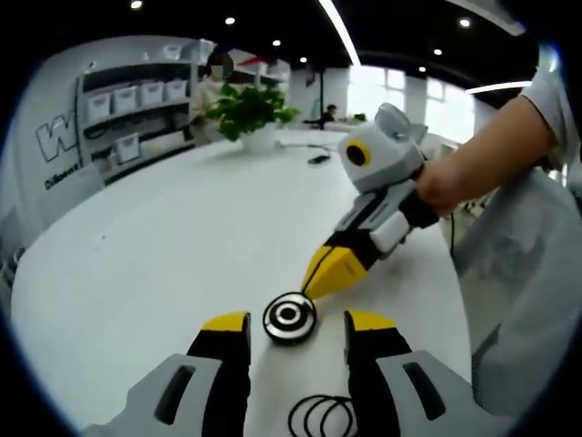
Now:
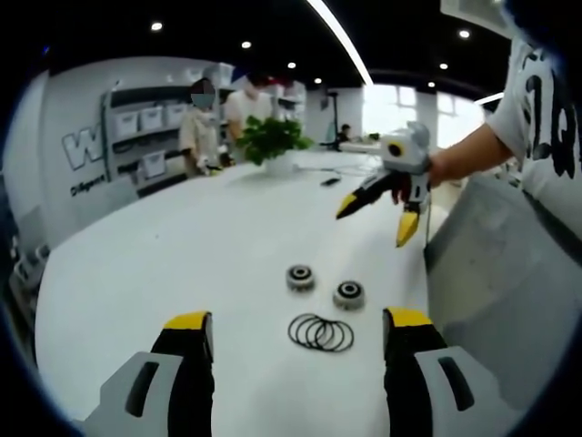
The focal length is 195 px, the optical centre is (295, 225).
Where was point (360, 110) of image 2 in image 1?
[346, 91]
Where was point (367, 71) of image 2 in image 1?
[356, 52]
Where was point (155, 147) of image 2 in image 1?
[129, 129]
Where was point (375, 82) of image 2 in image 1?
[363, 63]
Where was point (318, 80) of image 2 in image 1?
[304, 59]
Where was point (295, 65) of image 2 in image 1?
[280, 42]
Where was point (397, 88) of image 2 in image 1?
[386, 71]
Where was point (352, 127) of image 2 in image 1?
[337, 108]
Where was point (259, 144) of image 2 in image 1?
[235, 116]
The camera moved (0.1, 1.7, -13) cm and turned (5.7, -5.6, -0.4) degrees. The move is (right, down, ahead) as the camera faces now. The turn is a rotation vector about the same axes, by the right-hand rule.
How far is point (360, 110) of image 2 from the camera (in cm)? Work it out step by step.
Match in image 1: (346, 91)
Lens distortion: too large to triangulate
Depth ≈ 402.0 cm
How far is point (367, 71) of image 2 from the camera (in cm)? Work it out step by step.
Match in image 1: (356, 52)
Lens distortion: too large to triangulate
Depth ≈ 338.6 cm
